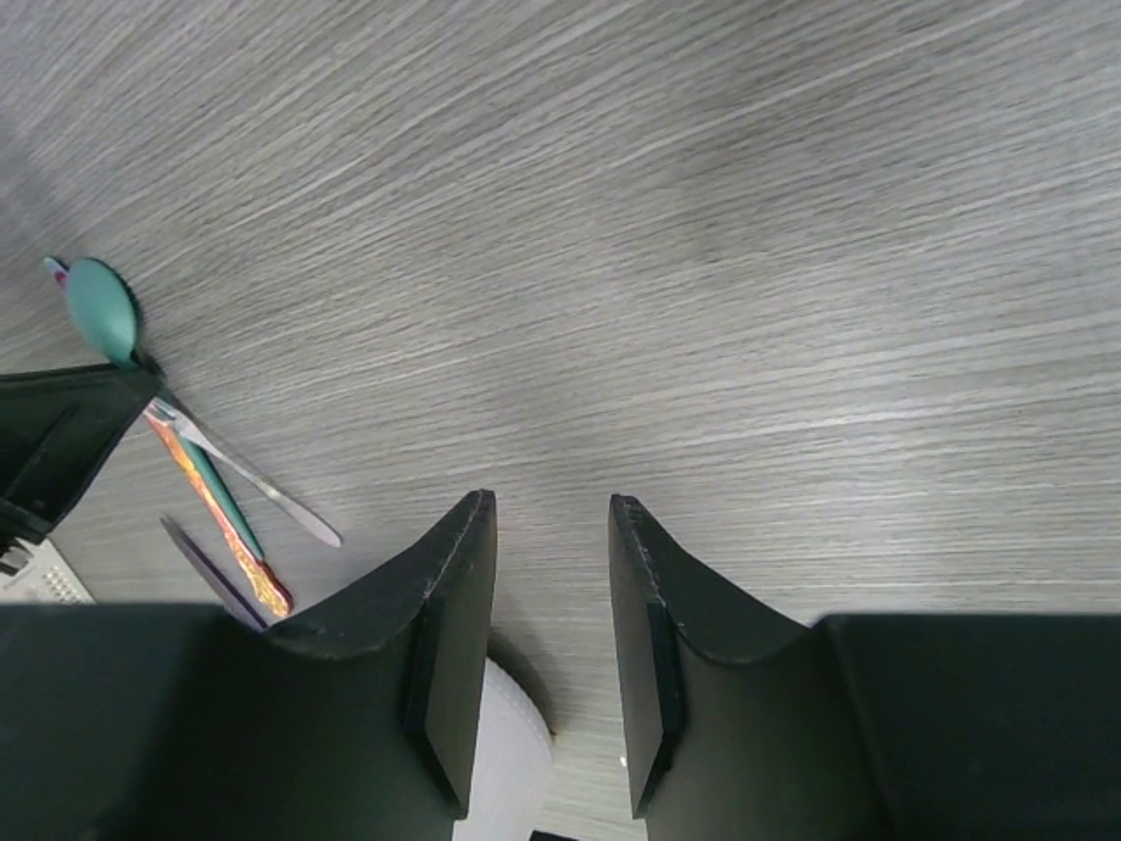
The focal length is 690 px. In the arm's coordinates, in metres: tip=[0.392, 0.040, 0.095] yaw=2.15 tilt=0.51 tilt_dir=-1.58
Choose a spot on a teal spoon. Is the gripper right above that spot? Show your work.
Teal spoon: pixel (98, 302)
Spot straight below the gripper: (662, 347)
Error right in the picture ≈ -0.256 m
Error up in the picture ≈ -0.031 m, ignoring height (the point only appears above the landing spot because of the viewpoint)
Picture right, in the arm's axes = (cos(yaw), sin(yaw)) = (cos(2.15), sin(2.15)) = (-0.547, 0.837)
Picture up, in the arm's axes = (-sin(yaw), cos(yaw)) = (-0.837, -0.547)
Move = error right · picture right + error up · picture up = -0.256 · (-0.547, 0.837) + (-0.031) · (-0.837, -0.547) = (0.166, -0.197) m
Goal = tip + move = (0.392, 0.040) + (0.166, -0.197) = (0.558, -0.157) m
Length of the move = √(0.166² + (-0.197)²) = 0.258 m
Lined up (within 0.02 m)? 0.258 ≥ 0.02, so no
